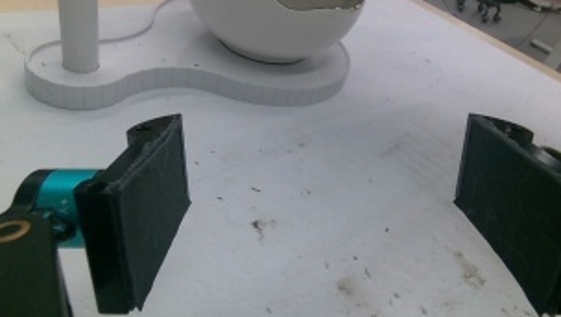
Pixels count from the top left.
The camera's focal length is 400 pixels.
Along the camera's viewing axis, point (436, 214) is 243 millimeters out.
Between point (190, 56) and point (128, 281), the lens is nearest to point (128, 281).
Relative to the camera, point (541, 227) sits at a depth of 78 millimeters.
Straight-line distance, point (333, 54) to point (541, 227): 290 millimeters.
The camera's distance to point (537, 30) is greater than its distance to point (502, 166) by 3183 millimeters.
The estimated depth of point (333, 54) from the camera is 348 millimeters.
